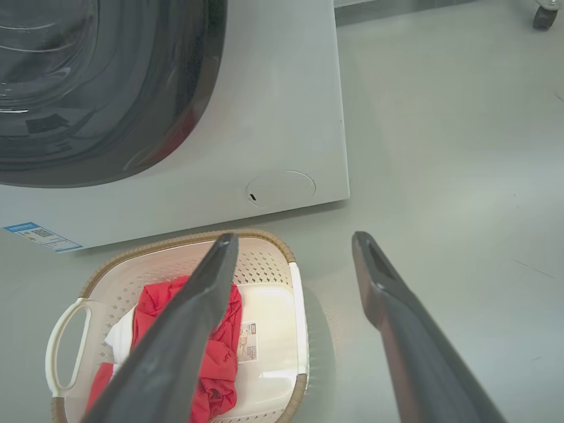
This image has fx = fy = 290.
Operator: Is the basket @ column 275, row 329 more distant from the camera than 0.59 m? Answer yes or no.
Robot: no
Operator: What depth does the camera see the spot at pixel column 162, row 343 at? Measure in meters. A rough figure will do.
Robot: 0.07 m
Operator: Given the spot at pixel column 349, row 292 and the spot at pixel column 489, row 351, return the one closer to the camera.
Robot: the spot at pixel column 489, row 351
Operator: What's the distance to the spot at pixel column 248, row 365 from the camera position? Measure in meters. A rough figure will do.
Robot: 0.41 m
